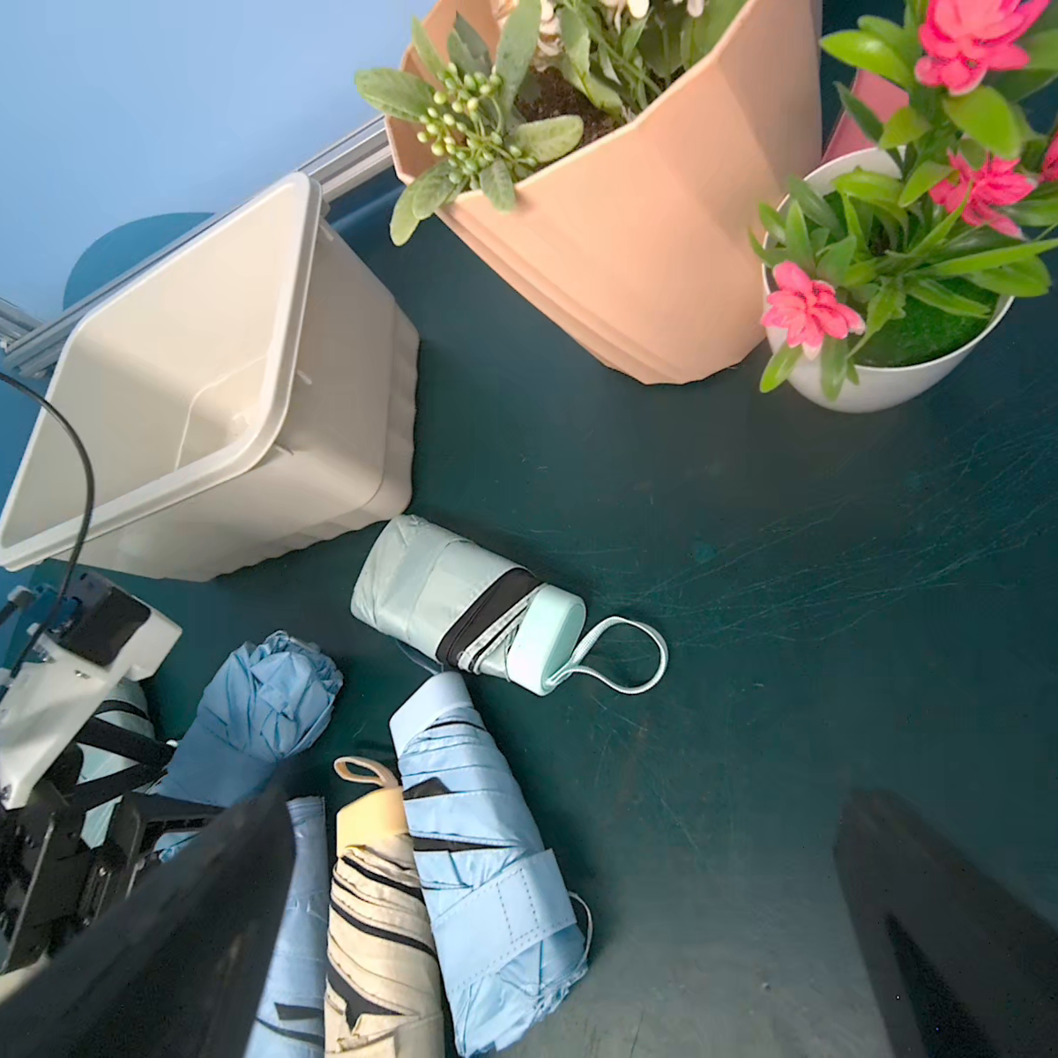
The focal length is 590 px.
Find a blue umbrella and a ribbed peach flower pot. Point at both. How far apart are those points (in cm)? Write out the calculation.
Blue umbrella: pixel (504, 923), depth ≈ 27.9 cm
Ribbed peach flower pot: pixel (622, 240), depth ≈ 24.7 cm
Gap in the image plane ≈ 29.1 cm
Depth gap = 27.9 - 24.7 = 3.2 cm
Straight-line distance = √(gap in the image plane² + depth gap²) = √(29.1² + 3.2²) = 29.3 cm
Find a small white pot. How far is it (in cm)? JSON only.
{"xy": [892, 387], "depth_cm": 26.0}
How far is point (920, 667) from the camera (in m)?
0.263
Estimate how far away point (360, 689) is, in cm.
41.0
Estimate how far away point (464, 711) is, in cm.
34.7
